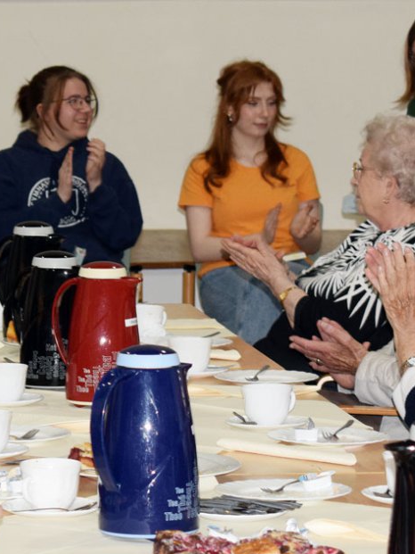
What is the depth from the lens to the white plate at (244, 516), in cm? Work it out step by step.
Edge pixels: (198, 515), (288, 513)
Real size across the view ≈ 13.4 cm
Size in the image = √((288 − 198)² + (515 − 513)²) = 90 px
Focal length ≈ 2060 px
Distance from the camera = focal length × real size ÷ size in the image = 2060 × 13.4 ÷ 90 = 306.7 cm
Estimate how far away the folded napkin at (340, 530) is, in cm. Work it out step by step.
Edge pixels: (304, 526), (386, 536)
Real size across the view ≈ 12.2 cm
Size in the image = √((386 − 304)² + (536 − 526)²) = 83 px
Distance from the camera = focal length × real size ÷ size in the image = 2060 × 12.2 ÷ 83 = 302.8 cm
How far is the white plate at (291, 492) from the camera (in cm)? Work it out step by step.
Edge pixels: (217, 487), (350, 493)
Real size across the view ≈ 20.8 cm
Size in the image = √((350 − 217)² + (493 − 487)²) = 133 px
Distance from the camera = focal length × real size ÷ size in the image = 2060 × 20.8 ÷ 133 = 322.2 cm
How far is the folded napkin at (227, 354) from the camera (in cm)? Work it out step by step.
Edge pixels: (210, 354), (241, 355)
Real size across the view ≈ 6.9 cm
Size in the image = √((241 − 210)² + (355 − 354)²) = 31 px
Distance from the camera = focal length × real size ÷ size in the image = 2060 × 6.9 ÷ 31 = 458.5 cm
